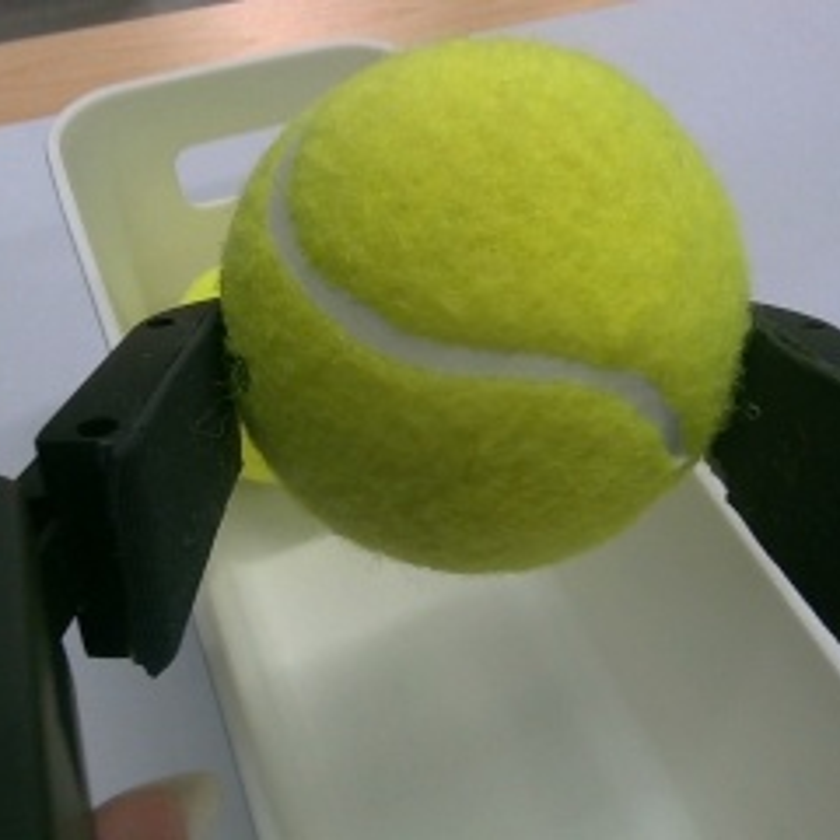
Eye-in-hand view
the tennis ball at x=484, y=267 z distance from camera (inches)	2.6
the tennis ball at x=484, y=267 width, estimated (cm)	5.2
